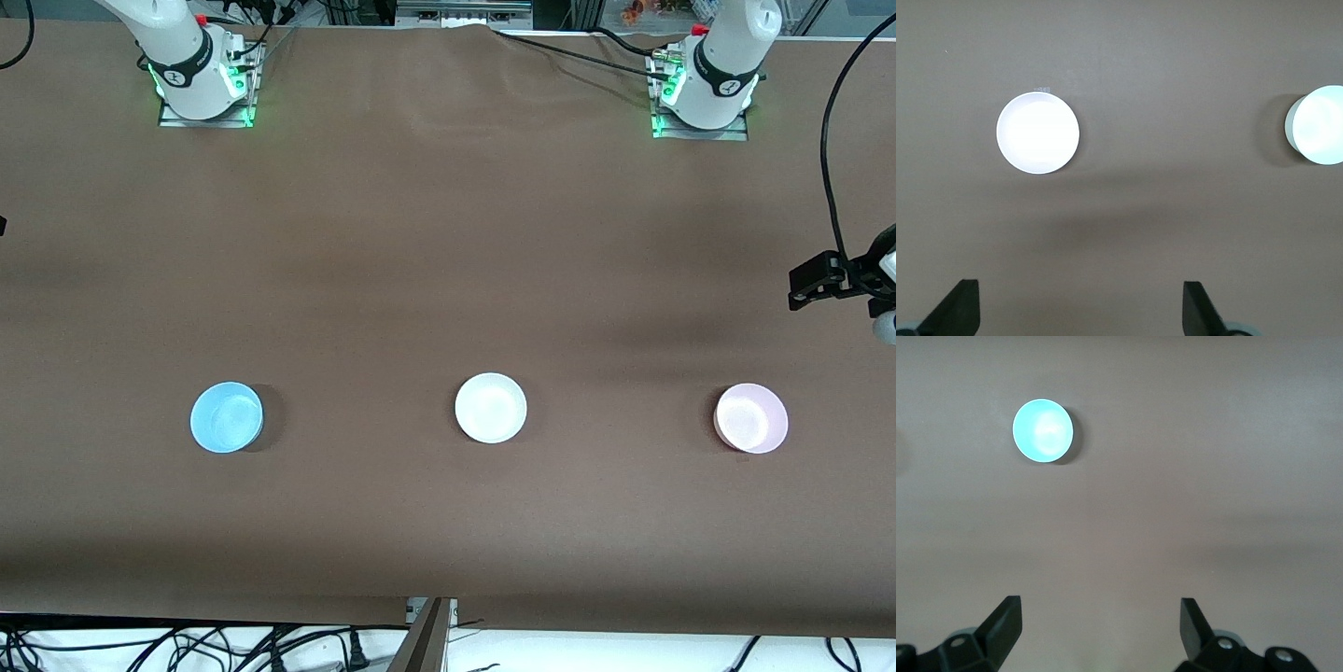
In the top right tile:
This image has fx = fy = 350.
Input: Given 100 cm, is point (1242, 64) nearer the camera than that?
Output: yes
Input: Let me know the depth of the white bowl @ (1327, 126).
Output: 55.8 cm
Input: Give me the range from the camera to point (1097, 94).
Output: 53.6 cm
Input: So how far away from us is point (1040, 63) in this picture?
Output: 52.3 cm
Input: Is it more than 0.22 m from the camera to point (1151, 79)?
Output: yes
